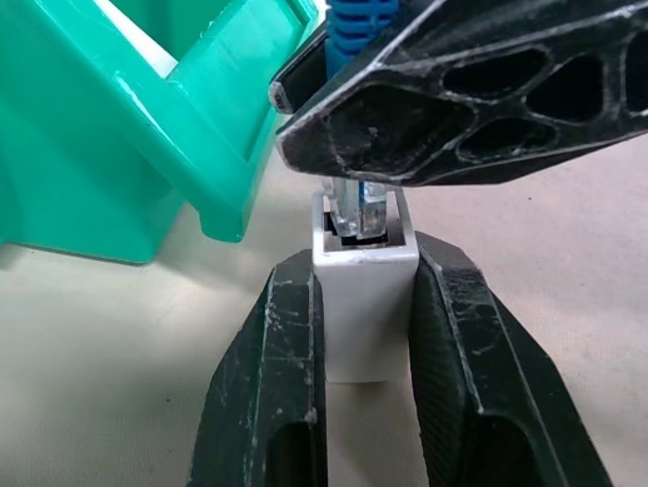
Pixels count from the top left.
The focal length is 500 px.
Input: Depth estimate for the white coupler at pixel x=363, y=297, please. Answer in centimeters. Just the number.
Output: 8.4
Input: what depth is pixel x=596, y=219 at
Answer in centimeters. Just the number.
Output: 13.9
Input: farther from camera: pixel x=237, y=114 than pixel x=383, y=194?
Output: yes
